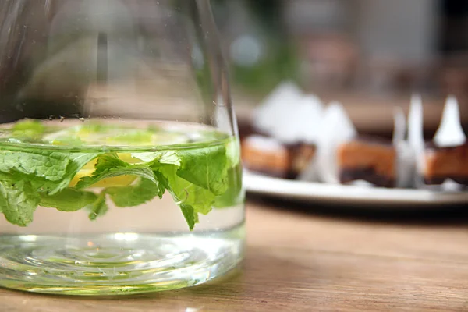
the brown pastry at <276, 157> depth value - 0.79 metres
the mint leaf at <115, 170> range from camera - 0.54 metres
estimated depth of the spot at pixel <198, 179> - 0.55 metres
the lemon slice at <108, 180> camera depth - 0.54 metres
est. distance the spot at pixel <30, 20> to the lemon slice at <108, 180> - 0.11 metres
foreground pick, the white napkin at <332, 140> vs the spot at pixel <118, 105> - the spot at pixel <118, 105>
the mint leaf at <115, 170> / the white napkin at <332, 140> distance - 0.29 metres
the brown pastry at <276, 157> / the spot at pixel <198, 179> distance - 0.25 metres
